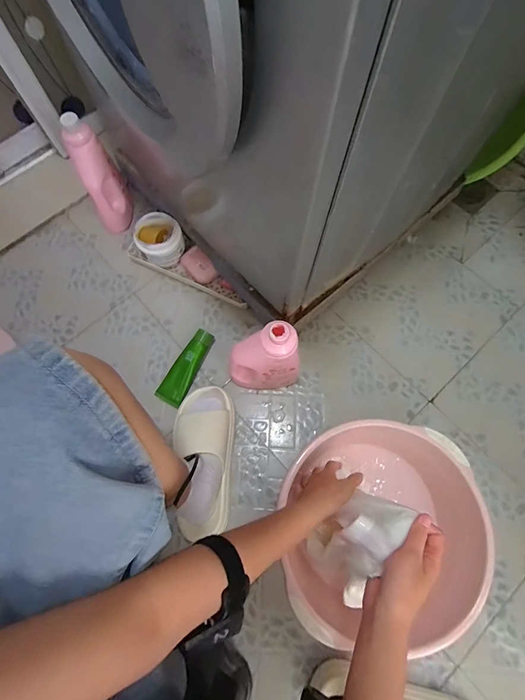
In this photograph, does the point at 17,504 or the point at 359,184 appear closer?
the point at 17,504

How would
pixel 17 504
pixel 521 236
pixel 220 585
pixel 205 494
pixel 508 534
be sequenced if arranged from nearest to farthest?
pixel 17 504 → pixel 220 585 → pixel 205 494 → pixel 508 534 → pixel 521 236

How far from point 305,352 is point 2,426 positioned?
568mm

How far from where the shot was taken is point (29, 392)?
0.214 metres

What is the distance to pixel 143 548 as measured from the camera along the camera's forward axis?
0.290 metres

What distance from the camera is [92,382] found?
23.5 centimetres

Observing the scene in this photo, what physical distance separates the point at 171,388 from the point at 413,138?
1.850 feet

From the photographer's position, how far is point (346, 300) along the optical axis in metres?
0.760

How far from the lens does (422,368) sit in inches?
27.82

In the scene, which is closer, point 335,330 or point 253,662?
point 253,662

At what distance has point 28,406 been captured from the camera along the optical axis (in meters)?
0.210

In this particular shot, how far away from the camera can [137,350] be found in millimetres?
726

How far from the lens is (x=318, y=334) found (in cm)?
73.0

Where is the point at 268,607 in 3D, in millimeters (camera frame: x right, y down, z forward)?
(11, 445, 589)

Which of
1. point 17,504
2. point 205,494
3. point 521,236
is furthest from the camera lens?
point 521,236

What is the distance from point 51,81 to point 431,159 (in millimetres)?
818

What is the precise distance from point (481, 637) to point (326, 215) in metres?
0.710

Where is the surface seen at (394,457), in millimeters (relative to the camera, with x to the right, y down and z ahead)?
(245, 200, 632)

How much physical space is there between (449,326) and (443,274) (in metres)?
0.125

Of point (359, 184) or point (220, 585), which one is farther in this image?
point (359, 184)

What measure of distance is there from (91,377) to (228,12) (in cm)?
25.1

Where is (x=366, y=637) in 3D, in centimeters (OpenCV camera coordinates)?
(10.4, 29.0, 34.3)

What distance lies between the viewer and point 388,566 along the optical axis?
0.377 m
